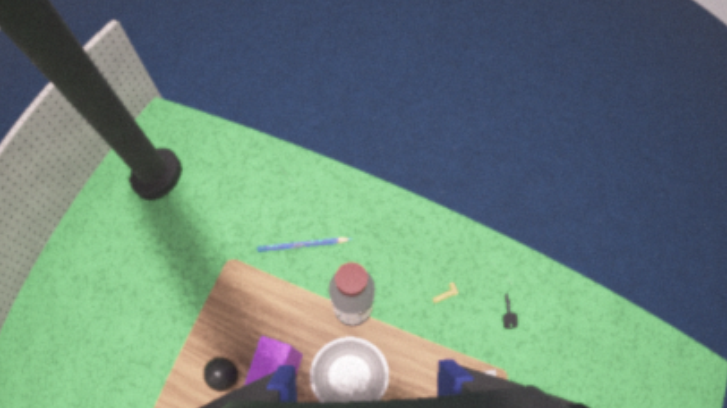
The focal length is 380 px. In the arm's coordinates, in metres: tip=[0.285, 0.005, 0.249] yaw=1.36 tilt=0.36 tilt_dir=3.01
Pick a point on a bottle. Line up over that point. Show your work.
Bottle: pixel (351, 287)
Where the gripper would land: (360, 390)
Gap right in the picture ≈ -0.005 m
Gap up in the picture ≈ 0.092 m
Picture right, in the arm's axes = (cos(yaw), sin(yaw)) = (cos(1.36), sin(1.36)) = (0.209, 0.978)
Picture up, in the arm's axes = (-sin(yaw), cos(yaw)) = (-0.978, 0.209)
Move = gap right × picture right + gap up × picture up = -0.005 × (0.209, 0.978) + 0.092 × (-0.978, 0.209) = (-0.091, 0.014) m
Goal = tip + move = (0.285, 0.005) + (-0.091, 0.014) = (0.194, 0.019) m
Length of the move = √((-0.091)² + 0.014²) = 0.092 m
Lined up before the move (within 0.02 m)? 0.092 ≥ 0.02, so no
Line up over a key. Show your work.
Key: pixel (509, 315)
Where the gripper would land: (360, 390)
Gap right in the picture ≈ 0.195 m
Gap up in the picture ≈ 0.078 m
Picture right, in the arm's axes = (cos(yaw), sin(yaw)) = (cos(1.36), sin(1.36)) = (0.209, 0.978)
Picture up, in the arm's axes = (-sin(yaw), cos(yaw)) = (-0.978, 0.209)
Move = gap right × picture right + gap up × picture up = 0.195 × (0.209, 0.978) + 0.078 × (-0.978, 0.209) = (-0.036, 0.207) m
Goal = tip + move = (0.285, 0.005) + (-0.036, 0.207) = (0.249, 0.212) m
Length of the move = √((-0.036)² + 0.207²) = 0.210 m
Lined up before the move (within 0.02 m)? 0.210 ≥ 0.02, so no
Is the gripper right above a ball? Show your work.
Ball: pixel (221, 374)
Where the gripper would land: (360, 390)
Gap right in the picture ≈ -0.157 m
Gap up in the picture ≈ 0.017 m
Picture right, in the arm's axes = (cos(yaw), sin(yaw)) = (cos(1.36), sin(1.36)) = (0.209, 0.978)
Picture up, in the arm's axes = (-sin(yaw), cos(yaw)) = (-0.978, 0.209)
Move = gap right × picture right + gap up × picture up = -0.157 × (0.209, 0.978) + 0.017 × (-0.978, 0.209) = (-0.049, -0.150) m
Goal = tip + move = (0.285, 0.005) + (-0.049, -0.150) = (0.236, -0.145) m
Length of the move = √((-0.049)² + (-0.150)²) = 0.158 m
Lined up (within 0.02 m)? 0.158 ≥ 0.02, so no
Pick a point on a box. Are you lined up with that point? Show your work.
Box: pixel (271, 358)
Where the gripper would land: (360, 390)
Gap right in the picture ≈ -0.087 m
Gap up in the picture ≈ 0.032 m
Picture right, in the arm's axes = (cos(yaw), sin(yaw)) = (cos(1.36), sin(1.36)) = (0.209, 0.978)
Picture up, in the arm's axes = (-sin(yaw), cos(yaw)) = (-0.978, 0.209)
Move = gap right × picture right + gap up × picture up = -0.087 × (0.209, 0.978) + 0.032 × (-0.978, 0.209) = (-0.049, -0.078) m
Goal = tip + move = (0.285, 0.005) + (-0.049, -0.078) = (0.236, -0.073) m
Length of the move = √((-0.049)² + (-0.078)²) = 0.092 m
Lined up (within 0.02 m)? 0.092 ≥ 0.02, so no
